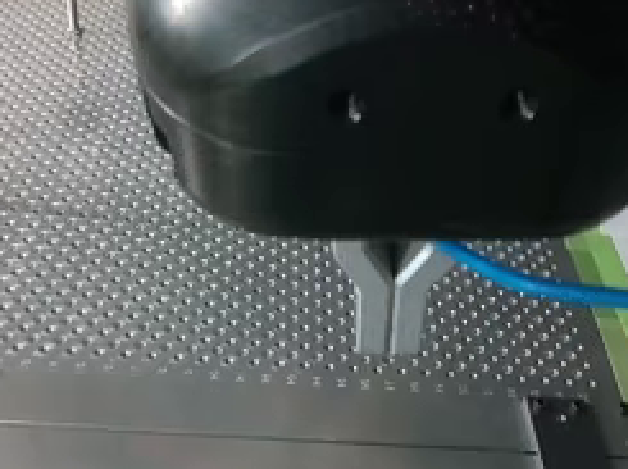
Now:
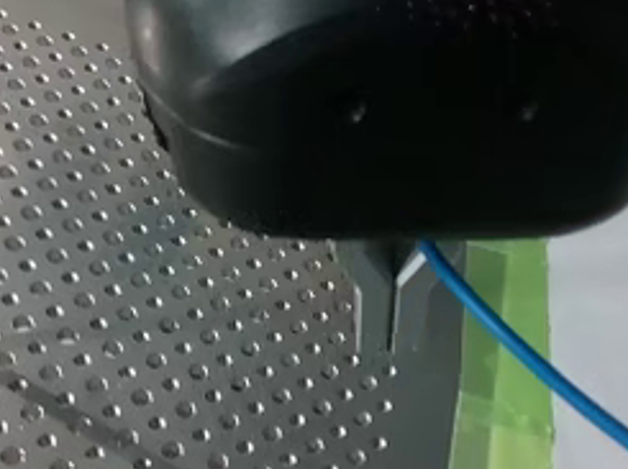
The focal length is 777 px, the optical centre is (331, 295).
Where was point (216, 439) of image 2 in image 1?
out of view
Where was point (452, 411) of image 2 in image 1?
out of view
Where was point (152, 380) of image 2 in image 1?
out of view
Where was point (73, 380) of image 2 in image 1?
out of view
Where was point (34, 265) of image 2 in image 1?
out of view
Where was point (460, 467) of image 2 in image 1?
out of view
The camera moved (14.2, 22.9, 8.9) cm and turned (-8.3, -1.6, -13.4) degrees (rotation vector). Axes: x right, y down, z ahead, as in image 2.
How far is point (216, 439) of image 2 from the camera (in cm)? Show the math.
Match in image 1: out of view, so can't triangulate
Depth by eye: about 34.2 cm
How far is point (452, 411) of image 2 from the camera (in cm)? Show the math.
Match in image 1: out of view, so can't triangulate
Depth by eye: about 38.1 cm
